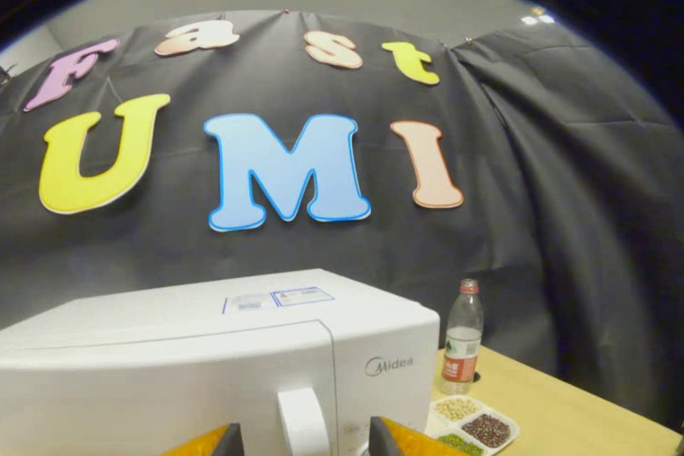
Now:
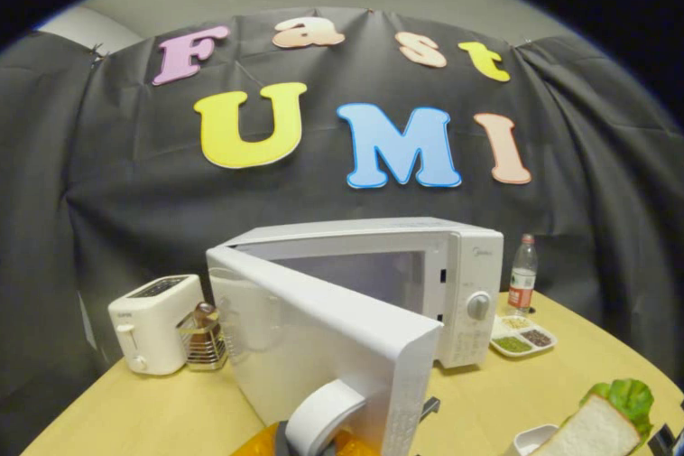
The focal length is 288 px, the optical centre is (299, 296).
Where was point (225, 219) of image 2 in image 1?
[62, 282]
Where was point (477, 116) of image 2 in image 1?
[395, 125]
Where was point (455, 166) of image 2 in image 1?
[362, 191]
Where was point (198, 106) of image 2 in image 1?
[48, 134]
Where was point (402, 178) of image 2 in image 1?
[286, 212]
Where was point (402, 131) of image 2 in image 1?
[289, 147]
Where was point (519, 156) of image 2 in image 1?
[447, 172]
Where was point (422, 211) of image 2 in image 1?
[312, 260]
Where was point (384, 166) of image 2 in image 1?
[262, 197]
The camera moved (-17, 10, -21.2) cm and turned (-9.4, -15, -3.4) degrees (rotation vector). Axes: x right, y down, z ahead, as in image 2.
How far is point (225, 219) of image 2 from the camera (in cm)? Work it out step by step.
Same point in image 1: (62, 282)
Lens distortion: too large to triangulate
Depth ≈ 78.3 cm
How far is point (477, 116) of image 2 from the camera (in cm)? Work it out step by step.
Same point in image 1: (395, 125)
Lens distortion: too large to triangulate
Depth ≈ 65.9 cm
